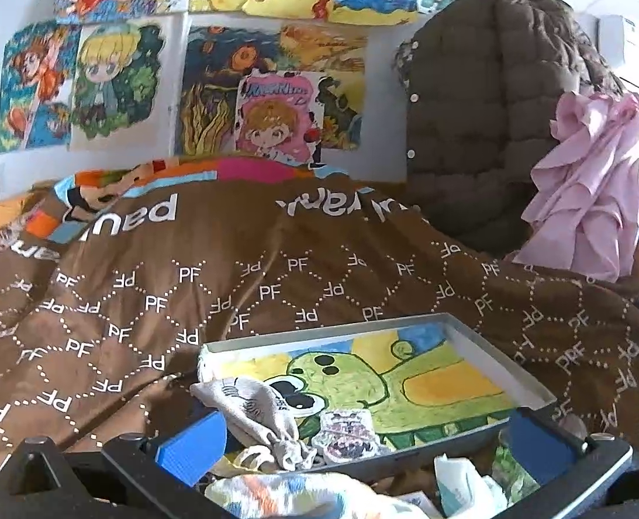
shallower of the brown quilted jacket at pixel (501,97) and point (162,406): Point (162,406).
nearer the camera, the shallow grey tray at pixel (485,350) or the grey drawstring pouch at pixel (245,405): The grey drawstring pouch.
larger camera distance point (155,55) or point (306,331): Point (155,55).
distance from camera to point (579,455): 81 millimetres.
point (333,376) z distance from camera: 519 millimetres.
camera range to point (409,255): 713 millimetres.
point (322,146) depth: 1222 millimetres.
